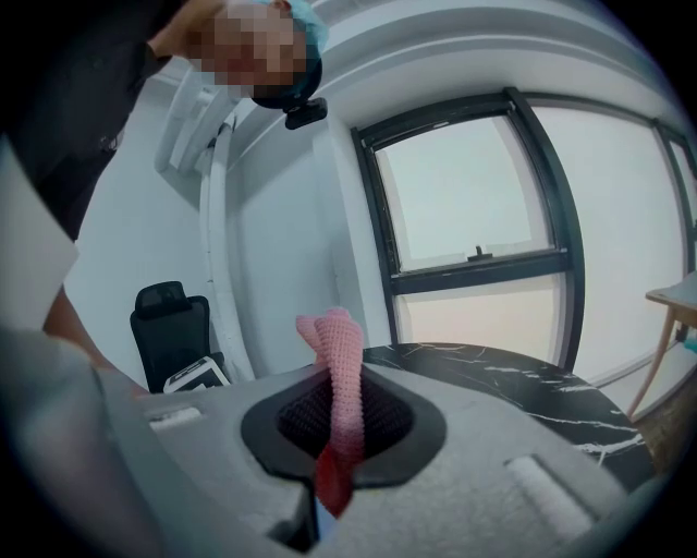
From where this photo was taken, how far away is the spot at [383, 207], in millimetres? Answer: about 770 millimetres
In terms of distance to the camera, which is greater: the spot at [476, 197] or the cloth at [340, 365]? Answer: the spot at [476, 197]
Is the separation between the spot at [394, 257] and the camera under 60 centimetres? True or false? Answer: false
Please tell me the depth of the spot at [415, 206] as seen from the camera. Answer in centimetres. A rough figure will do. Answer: about 75 centimetres
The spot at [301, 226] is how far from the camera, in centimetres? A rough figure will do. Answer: about 66 centimetres
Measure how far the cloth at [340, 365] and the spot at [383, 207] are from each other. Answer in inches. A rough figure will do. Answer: about 32 inches
